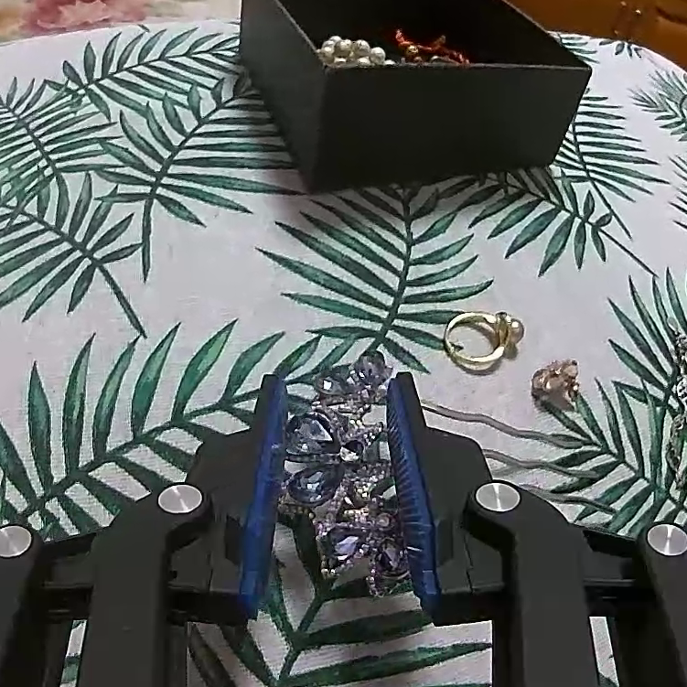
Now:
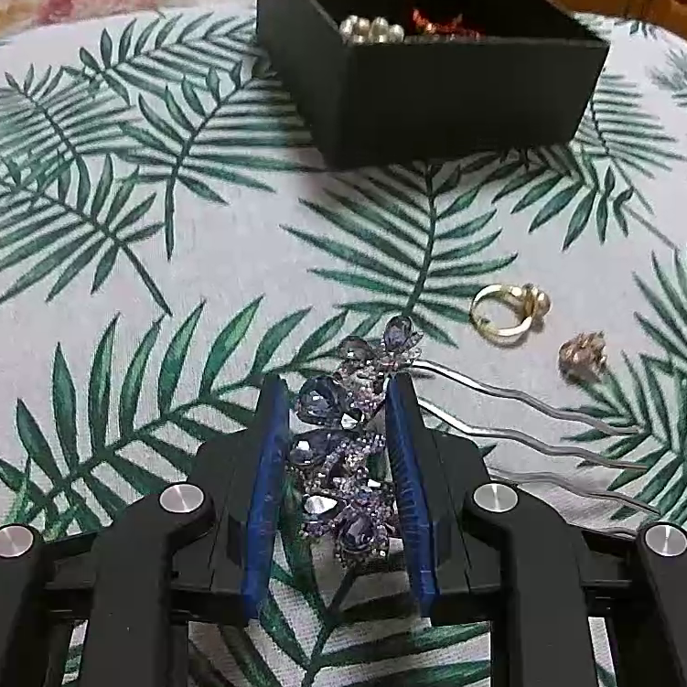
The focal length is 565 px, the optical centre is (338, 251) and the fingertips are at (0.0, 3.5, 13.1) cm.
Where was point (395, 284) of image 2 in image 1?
[369, 310]
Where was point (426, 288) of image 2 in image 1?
[400, 314]
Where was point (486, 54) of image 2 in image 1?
[467, 77]
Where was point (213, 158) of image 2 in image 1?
[192, 178]
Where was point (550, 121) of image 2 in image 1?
[530, 144]
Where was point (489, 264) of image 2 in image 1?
[464, 291]
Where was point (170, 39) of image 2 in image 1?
[153, 55]
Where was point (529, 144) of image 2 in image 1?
[508, 168]
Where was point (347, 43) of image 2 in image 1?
[327, 65]
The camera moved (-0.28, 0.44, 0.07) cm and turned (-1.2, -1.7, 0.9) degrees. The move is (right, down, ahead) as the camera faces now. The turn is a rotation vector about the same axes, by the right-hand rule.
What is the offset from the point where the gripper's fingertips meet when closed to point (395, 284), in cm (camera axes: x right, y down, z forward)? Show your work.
In image 1: (369, 310)
Lens distortion: small
With the camera's turn undone = (369, 310) rotated by (1.2, 1.7, -0.9) degrees = (387, 298)
Shift in y = 298 − 284 = 14 px
Pixels from centre = 298 − 251 = 47 px
Depth = (focal length × move down − pixels from centre × move ahead) ÷ shift = (565 × 0.44 − 47 × 0.07) ÷ 14 = (248.6 − 3.29) ÷ 14 = 245.31 ÷ 14 = 17.5 cm
Right of the camera = (x − centre x) × depth ÷ focal length = (395 − 338) × 17.5 ÷ 565 = 1.8 cm
Down from the camera = (y − centre y) × depth ÷ focal length = (284 − 251) × 17.5 ÷ 565 = 1.0 cm
From the fingertips = (right, down, depth) − fingertips = (1.8, 1.0, 17.5) − (0.0, 3.5, 13.1) = (1.8, -2.5, 4.4) cm
Is that point where the fingertips would close? no
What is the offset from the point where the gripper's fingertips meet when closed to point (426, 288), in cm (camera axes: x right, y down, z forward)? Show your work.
In image 1: (400, 314)
Lens distortion: small
With the camera's turn undone = (400, 314) rotated by (1.2, 1.7, -0.9) degrees = (418, 301)
Shift in y = 301 − 288 = 13 px
Pixels from centre = 301 − 251 = 50 px
Depth = (focal length × move down − pixels from centre × move ahead) ÷ shift = (565 × 0.44 − 50 × 0.07) ÷ 13 = (248.6 − 3.5) ÷ 13 = 245.1 ÷ 13 = 18.9 cm
Right of the camera = (x − centre x) × depth ÷ focal length = (426 − 338) × 18.9 ÷ 565 = 2.9 cm
Down from the camera = (y − centre y) × depth ÷ focal length = (288 − 251) × 18.9 ÷ 565 = 1.2 cm
From the fingertips = (right, down, depth) − fingertips = (2.9, 1.2, 18.9) − (0.0, 3.5, 13.1) = (2.9, -2.3, 5.8) cm
Is that point where the fingertips would close? no
